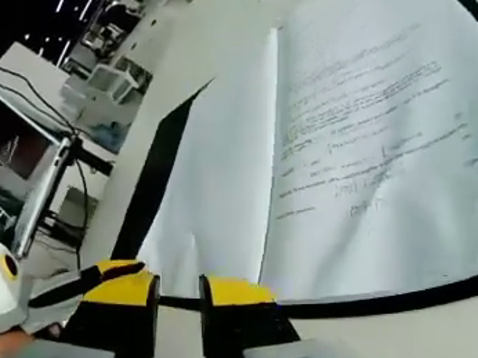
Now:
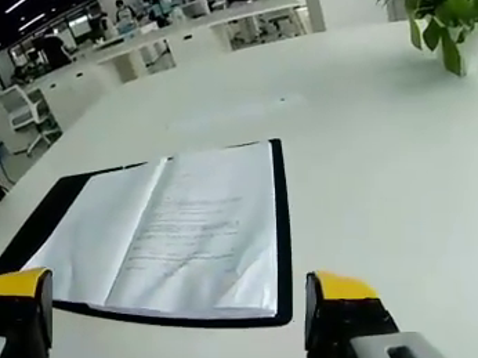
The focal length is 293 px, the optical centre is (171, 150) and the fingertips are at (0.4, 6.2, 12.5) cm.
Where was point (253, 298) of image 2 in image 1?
out of view
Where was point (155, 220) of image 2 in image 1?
[300, 113]
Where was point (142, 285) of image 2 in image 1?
[319, 244]
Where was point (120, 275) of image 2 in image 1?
[271, 235]
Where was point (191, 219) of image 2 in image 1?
[357, 87]
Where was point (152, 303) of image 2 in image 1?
[347, 279]
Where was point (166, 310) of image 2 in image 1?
[379, 287]
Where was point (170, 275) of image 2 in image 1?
[365, 208]
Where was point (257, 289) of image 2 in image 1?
out of view
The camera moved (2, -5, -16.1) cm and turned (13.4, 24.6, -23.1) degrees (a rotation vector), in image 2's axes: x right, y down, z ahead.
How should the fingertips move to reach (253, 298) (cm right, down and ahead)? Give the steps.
In image 1: out of view, so can't triangulate
Depth ≈ 23.3 cm
Right of the camera ≈ 7.4 cm
Down from the camera ≈ 13.4 cm
From the fingertips = (right, down, depth) − fingertips = (7.4, 13.4, 23.3) − (0.4, 6.2, 12.5) = (7.0, 7.2, 10.8) cm
Would the fingertips close on that exact spot? no
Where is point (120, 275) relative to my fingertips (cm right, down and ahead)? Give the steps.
In image 1: (271, 235)
Lens distortion: too large to triangulate
Depth ≈ 32.2 cm
Right of the camera ≈ -6.1 cm
Down from the camera ≈ 15.0 cm
From the fingertips = (right, down, depth) − fingertips = (-6.1, 15.0, 32.2) − (0.4, 6.2, 12.5) = (-6.5, 8.8, 19.7) cm
Would the fingertips close on that exact spot? no
